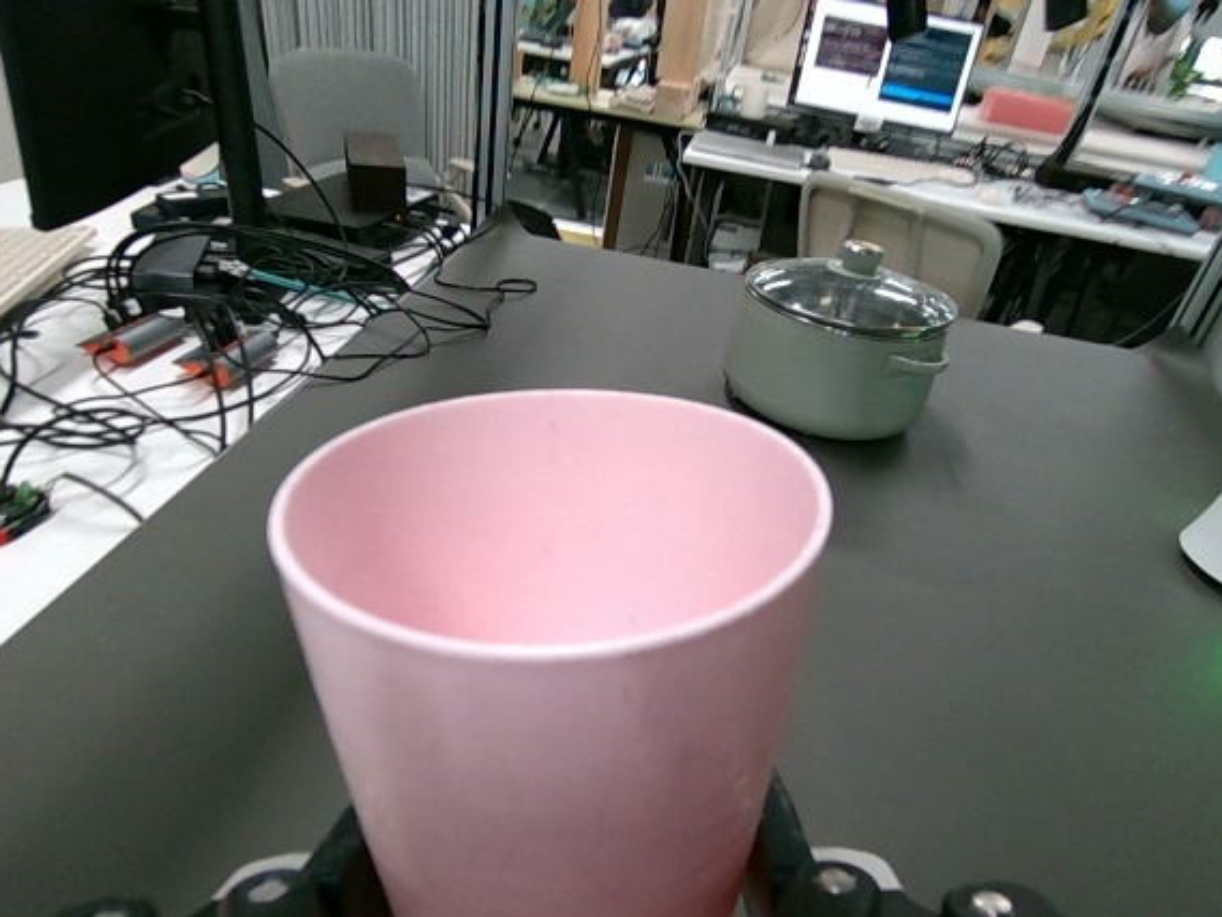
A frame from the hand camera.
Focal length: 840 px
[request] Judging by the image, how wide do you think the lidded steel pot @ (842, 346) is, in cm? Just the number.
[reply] 23.1
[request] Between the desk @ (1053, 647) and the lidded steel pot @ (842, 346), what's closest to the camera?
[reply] desk
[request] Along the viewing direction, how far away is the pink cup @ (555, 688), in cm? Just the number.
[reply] 8.4
